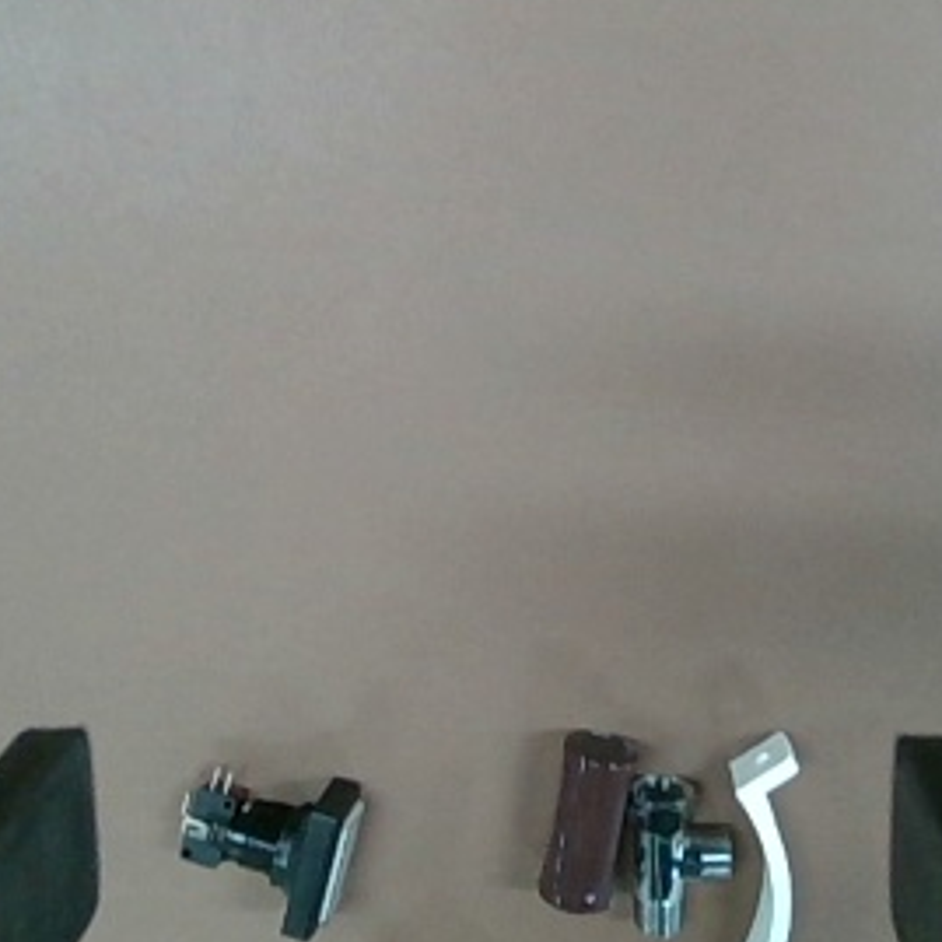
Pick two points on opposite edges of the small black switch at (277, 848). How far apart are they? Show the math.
Actual size ~ 6.6 cm
Edge pixels: (178, 824), (348, 866)
Size in the image = sqrt((348 - 178)**2 + (866 - 824)**2) = 175 px
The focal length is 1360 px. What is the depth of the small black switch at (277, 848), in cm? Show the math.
Distance = focal length * actual size / size in the image = 1360 * 6.6 / 175 = 51.3 cm
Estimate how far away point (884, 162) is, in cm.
52.0
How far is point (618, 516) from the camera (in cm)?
52.3
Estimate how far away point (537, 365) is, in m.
0.52
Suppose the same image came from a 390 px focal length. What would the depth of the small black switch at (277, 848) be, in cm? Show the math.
Distance = focal length * actual size / size in the image = 390 * 6.6 / 175 = 14.7 cm
